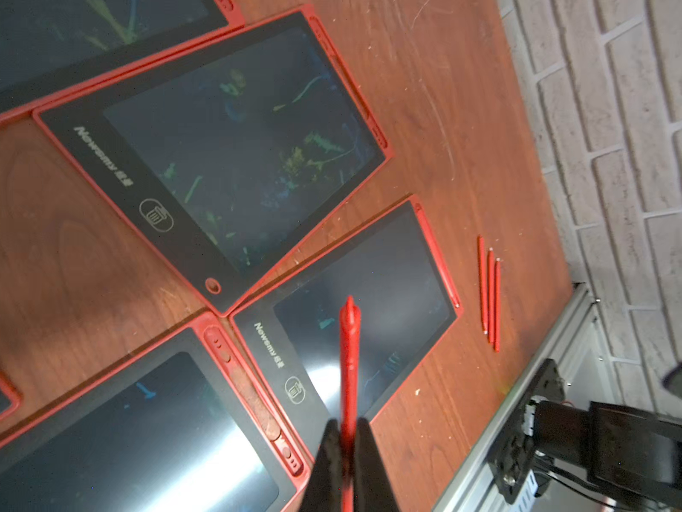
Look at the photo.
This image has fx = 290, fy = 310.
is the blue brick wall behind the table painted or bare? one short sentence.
the brick wall isn't blue, it's a whitish colour.
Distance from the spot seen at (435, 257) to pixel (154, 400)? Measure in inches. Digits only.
10.5
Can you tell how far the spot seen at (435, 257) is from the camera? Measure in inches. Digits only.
12.3
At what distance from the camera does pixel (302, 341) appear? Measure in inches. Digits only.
8.7
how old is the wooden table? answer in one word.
unknown
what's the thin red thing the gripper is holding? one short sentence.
it's a red stylus.
